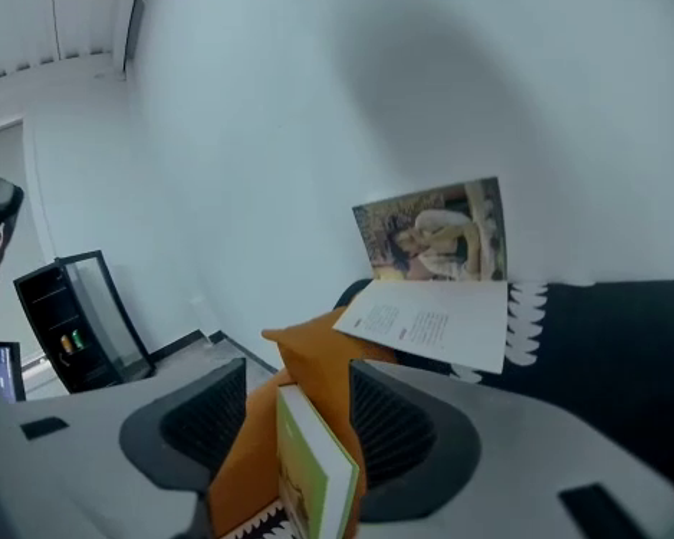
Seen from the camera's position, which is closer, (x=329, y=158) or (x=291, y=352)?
(x=291, y=352)

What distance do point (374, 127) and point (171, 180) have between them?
1.316m

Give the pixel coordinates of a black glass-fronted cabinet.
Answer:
[82, 315]

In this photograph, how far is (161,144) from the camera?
95.1cm

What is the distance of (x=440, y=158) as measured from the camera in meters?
0.272

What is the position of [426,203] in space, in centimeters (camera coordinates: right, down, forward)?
(12.6, -9.0, 29.3)

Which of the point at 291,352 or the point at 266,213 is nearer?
the point at 291,352

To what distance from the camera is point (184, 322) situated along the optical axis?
1.599 meters

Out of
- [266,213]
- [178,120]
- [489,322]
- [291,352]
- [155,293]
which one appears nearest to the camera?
[489,322]

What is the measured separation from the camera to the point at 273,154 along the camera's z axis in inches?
17.81

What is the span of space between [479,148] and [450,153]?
3.8 cm

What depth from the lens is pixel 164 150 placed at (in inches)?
37.26

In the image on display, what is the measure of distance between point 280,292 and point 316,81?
1.833 feet

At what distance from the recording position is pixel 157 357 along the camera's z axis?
57.02 inches

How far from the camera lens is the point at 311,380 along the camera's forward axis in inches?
11.30

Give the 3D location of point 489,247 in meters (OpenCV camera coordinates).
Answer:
(0.201, -0.026, 0.267)

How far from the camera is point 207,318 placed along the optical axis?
5.096ft

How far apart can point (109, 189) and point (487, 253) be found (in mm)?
2267
